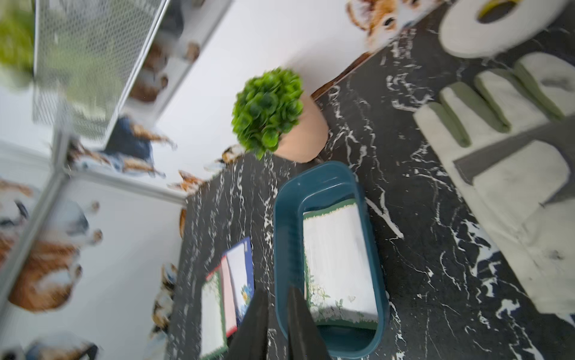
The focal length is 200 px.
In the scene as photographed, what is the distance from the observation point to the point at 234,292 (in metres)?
0.490

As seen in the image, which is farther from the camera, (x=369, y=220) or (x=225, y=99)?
(x=225, y=99)

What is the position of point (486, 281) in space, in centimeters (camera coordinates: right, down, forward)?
(22.4, 9.9, 21.6)

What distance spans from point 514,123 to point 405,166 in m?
0.114

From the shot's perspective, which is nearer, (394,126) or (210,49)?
(394,126)

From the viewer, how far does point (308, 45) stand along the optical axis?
41.5cm

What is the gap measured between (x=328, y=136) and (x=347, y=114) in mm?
55

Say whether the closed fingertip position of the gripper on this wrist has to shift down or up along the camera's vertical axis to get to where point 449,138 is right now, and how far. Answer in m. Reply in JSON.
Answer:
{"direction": "up", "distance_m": 0.106}

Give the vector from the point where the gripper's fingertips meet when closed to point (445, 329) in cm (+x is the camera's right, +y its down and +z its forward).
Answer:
(18.9, 10.5, 13.2)

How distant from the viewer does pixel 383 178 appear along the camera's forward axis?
32.2 centimetres

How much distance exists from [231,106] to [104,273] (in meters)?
0.660

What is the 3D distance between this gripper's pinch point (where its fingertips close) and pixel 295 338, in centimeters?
2.7

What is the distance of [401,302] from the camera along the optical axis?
0.262m

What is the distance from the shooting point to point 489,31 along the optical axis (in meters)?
0.269

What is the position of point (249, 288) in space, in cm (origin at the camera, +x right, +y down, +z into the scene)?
(-6.7, 22.4, 45.7)

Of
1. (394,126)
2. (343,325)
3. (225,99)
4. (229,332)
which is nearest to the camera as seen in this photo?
(343,325)

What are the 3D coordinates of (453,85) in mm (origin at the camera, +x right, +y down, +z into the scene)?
(245, -127, 281)

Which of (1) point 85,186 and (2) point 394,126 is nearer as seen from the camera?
(2) point 394,126

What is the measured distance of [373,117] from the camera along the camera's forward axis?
0.363 metres

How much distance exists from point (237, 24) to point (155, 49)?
0.565 ft

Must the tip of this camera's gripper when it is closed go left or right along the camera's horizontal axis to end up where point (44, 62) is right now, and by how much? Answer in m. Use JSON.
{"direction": "left", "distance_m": 0.324}

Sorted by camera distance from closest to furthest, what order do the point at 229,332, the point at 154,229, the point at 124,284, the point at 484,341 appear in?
the point at 484,341, the point at 229,332, the point at 124,284, the point at 154,229

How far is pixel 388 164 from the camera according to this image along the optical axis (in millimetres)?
323

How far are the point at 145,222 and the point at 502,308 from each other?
37.60 inches

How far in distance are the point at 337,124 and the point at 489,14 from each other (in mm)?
240

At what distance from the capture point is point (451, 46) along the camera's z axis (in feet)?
0.981

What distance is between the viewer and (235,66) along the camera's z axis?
441mm
